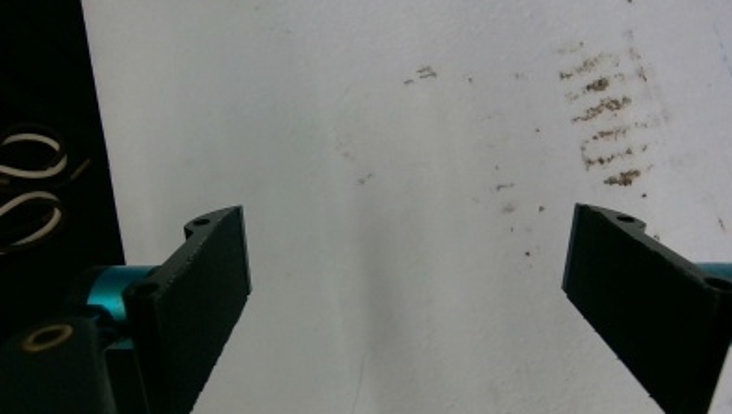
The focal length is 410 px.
Depth estimate for the surface at (675, 145), please. In inches, please. Just the number.
7.3
Let me know the depth of the surface at (495, 394). In inches, please. Just the number.
7.2
Can you tell how far the surface at (136, 320) is from the camera (inches)? Just the number.
2.4
